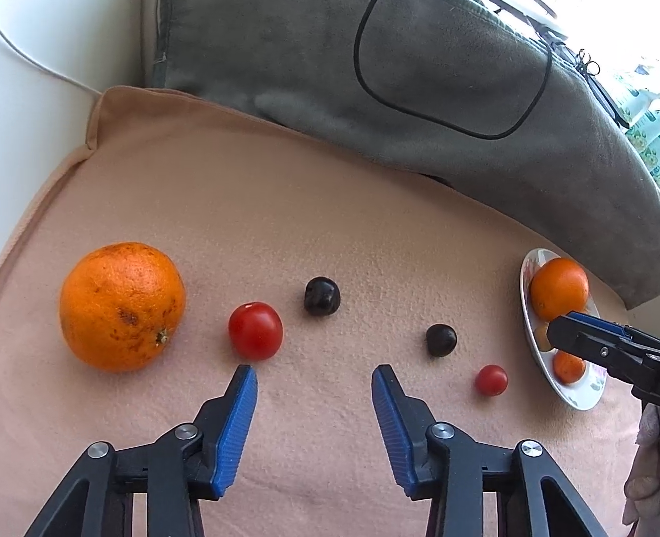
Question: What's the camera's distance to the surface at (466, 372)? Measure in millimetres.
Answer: 213 mm, roughly.

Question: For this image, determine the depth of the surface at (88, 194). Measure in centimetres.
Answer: The depth is 18.8 cm.

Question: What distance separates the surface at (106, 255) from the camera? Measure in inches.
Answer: The depth is 4.5 in.

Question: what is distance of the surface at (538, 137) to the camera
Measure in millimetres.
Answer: About 219 mm from the camera.

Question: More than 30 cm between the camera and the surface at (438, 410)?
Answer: no

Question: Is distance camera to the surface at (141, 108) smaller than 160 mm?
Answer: no

